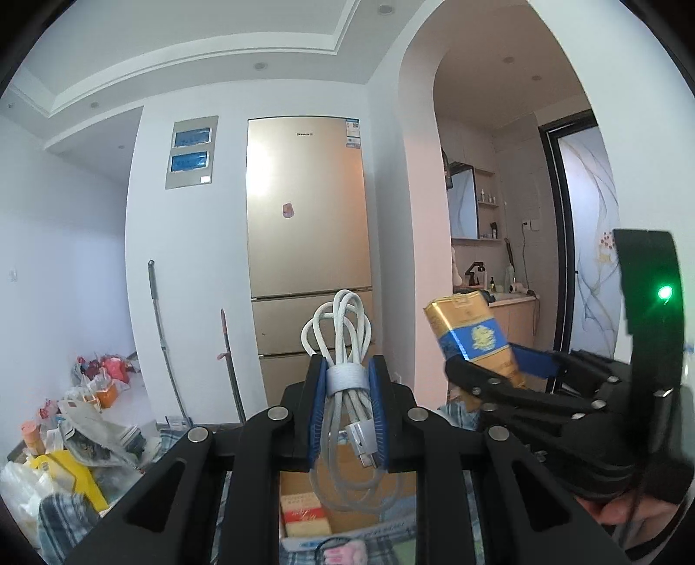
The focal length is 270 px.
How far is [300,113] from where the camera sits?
4.852 feet

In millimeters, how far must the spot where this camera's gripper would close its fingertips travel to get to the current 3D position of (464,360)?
81

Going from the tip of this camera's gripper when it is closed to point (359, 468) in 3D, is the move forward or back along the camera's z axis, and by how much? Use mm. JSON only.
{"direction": "forward", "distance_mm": 258}

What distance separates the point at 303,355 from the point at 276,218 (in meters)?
0.585

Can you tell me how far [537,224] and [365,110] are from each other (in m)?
1.553

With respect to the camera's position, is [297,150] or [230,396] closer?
[297,150]

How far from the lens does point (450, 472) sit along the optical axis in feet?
0.168

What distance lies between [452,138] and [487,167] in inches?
15.79

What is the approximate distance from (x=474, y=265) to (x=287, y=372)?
55.01 inches

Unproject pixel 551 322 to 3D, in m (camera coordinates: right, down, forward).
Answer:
(1.534, 0.220, 1.571)

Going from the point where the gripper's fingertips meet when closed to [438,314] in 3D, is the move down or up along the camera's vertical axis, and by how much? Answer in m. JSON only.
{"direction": "up", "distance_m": 0.020}

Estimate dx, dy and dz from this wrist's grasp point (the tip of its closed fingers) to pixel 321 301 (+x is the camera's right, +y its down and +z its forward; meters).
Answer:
(-0.109, 0.001, 0.985)

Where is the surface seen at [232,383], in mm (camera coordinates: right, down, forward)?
(-583, 458, 1210)

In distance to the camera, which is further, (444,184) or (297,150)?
(444,184)

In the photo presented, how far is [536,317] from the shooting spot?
1.571 meters

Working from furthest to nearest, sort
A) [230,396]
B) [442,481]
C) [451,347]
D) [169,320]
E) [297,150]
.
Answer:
[230,396]
[169,320]
[297,150]
[451,347]
[442,481]

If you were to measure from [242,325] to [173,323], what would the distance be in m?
0.459

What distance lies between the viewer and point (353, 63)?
1.305m

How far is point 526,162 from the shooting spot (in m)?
1.614

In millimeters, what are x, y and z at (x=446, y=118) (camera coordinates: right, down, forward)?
(815, -1434, 1737)

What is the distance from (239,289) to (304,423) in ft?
5.112

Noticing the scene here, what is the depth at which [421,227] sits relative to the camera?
1.288 metres

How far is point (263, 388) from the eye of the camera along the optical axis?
1.588 m

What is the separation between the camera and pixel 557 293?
1518mm

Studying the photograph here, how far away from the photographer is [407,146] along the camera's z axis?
1229mm

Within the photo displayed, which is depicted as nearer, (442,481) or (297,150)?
(442,481)

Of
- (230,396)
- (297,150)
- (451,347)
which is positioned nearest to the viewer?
(451,347)
